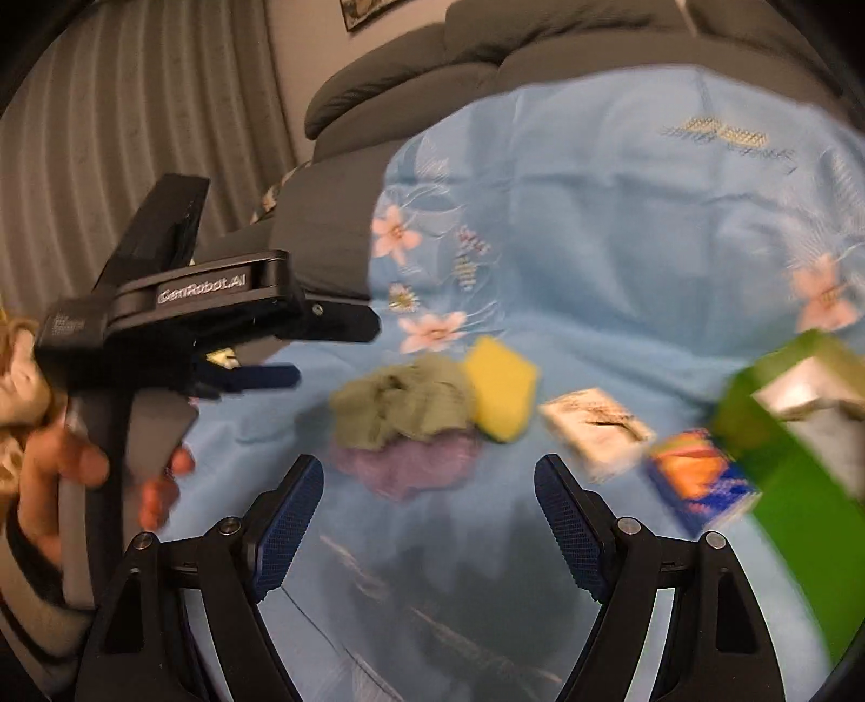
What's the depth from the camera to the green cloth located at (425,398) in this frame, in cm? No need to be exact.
Approx. 20 centimeters.
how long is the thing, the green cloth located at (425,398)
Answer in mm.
Approx. 90 millimeters.
